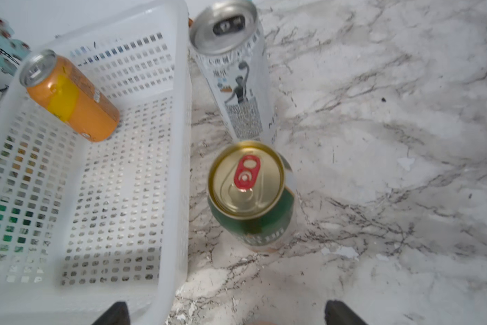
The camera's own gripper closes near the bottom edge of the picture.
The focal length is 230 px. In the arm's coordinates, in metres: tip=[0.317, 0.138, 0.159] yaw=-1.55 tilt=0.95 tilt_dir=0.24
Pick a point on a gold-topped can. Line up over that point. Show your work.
Gold-topped can: pixel (251, 175)
Where the gripper would land: (266, 311)
Gap right in the picture ≈ 0.010 m, ignoring height (the point only appears left of the landing spot because of the viewpoint)
Gap up in the picture ≈ 0.079 m
Picture right, in the arm's axes = (cos(yaw), sin(yaw)) = (cos(-1.55), sin(-1.55)) = (0.021, -1.000)
Picture up, in the arm's axes = (-sin(yaw), cos(yaw)) = (1.000, 0.021)
Move = gap right · picture right + gap up · picture up = 0.010 · (0.021, -1.000) + 0.079 · (1.000, 0.021) = (0.079, -0.008) m
New position = tip + move = (0.317, 0.138) + (0.079, -0.008) = (0.396, 0.130) m
Length of the move = √(0.079² + (-0.008)²) = 0.079 m
Lined up before moving (within 0.02 m)? 0.079 ≥ 0.02, so no
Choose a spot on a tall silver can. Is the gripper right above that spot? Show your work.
Tall silver can: pixel (227, 42)
Where the gripper would land: (266, 311)
Gap right in the picture ≈ 0.001 m
Gap up in the picture ≈ 0.164 m
Picture right, in the arm's axes = (cos(yaw), sin(yaw)) = (cos(-1.55), sin(-1.55)) = (0.021, -1.000)
Picture up, in the arm's axes = (-sin(yaw), cos(yaw)) = (1.000, 0.021)
Move = gap right · picture right + gap up · picture up = 0.001 · (0.021, -1.000) + 0.164 · (1.000, 0.021) = (0.164, 0.002) m
New position = tip + move = (0.317, 0.138) + (0.164, 0.002) = (0.481, 0.140) m
Length of the move = √(0.164² + 0.002²) = 0.164 m
Lined up (within 0.02 m)? 0.164 ≥ 0.02, so no
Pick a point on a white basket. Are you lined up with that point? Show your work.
White basket: pixel (66, 237)
Where the gripper would land: (266, 311)
Gap right in the picture ≈ -0.267 m
Gap up in the picture ≈ 0.082 m
Picture right, in the arm's axes = (cos(yaw), sin(yaw)) = (cos(-1.55), sin(-1.55)) = (0.021, -1.000)
Picture up, in the arm's axes = (-sin(yaw), cos(yaw)) = (1.000, 0.021)
Move = gap right · picture right + gap up · picture up = -0.267 · (0.021, -1.000) + 0.082 · (1.000, 0.021) = (0.076, 0.269) m
New position = tip + move = (0.317, 0.138) + (0.076, 0.269) = (0.393, 0.407) m
Length of the move = √(0.076² + 0.269²) = 0.280 m
Lined up (within 0.02 m)? 0.280 ≥ 0.02, so no
